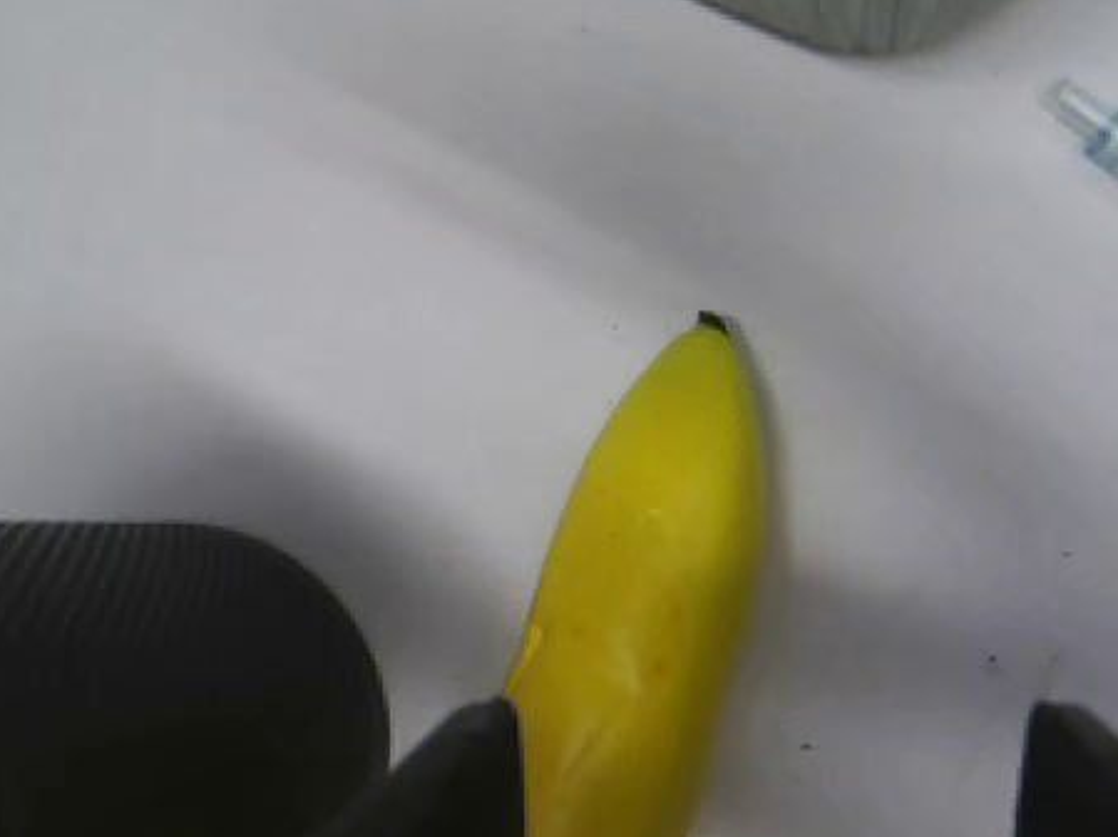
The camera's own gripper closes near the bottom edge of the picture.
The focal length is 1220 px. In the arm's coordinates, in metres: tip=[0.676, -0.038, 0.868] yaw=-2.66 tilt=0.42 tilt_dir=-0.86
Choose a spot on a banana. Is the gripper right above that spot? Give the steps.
Banana: at (652, 584)
Going straight down, the gripper lands at: (813, 692)
Error right in the image ≈ -0.023 m
Error up in the image ≈ 0.020 m
Image right, in the arm's axes = (cos(yaw), sin(yaw)) = (cos(-2.66), sin(-2.66)) = (-0.886, -0.463)
Image up, in the arm's axes = (-sin(yaw), cos(yaw)) = (0.463, -0.886)
Move = error right × image right + error up × image up = -0.023 × (-0.886, -0.463) + 0.020 × (0.463, -0.886) = (0.030, -0.007) m
New position = tip + move = (0.676, -0.038) + (0.030, -0.007) = (0.706, -0.045) m
Distance to move = √(0.030² + (-0.007)²) = 0.031 m
Lined up (within 0.02 m)? 0.031 ≥ 0.02, so no
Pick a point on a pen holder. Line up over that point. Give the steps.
Pen holder: at (145, 711)
Going straight down, the gripper lands at: (813, 692)
Error right in the image ≈ -0.073 m
Error up in the image ≈ 0.008 m
Image right, in the arm's axes = (cos(yaw), sin(yaw)) = (cos(-2.66), sin(-2.66)) = (-0.886, -0.463)
Image up, in the arm's axes = (-sin(yaw), cos(yaw)) = (0.463, -0.886)
Move = error right × image right + error up × image up = -0.073 × (-0.886, -0.463) + 0.008 × (0.463, -0.886) = (0.068, 0.027) m
New position = tip + move = (0.676, -0.038) + (0.068, 0.027) = (0.744, -0.011) m
Distance to move = √(0.068² + 0.027²) = 0.073 m
Lined up to begin with (within 0.02 m)? 0.073 ≥ 0.02, so no
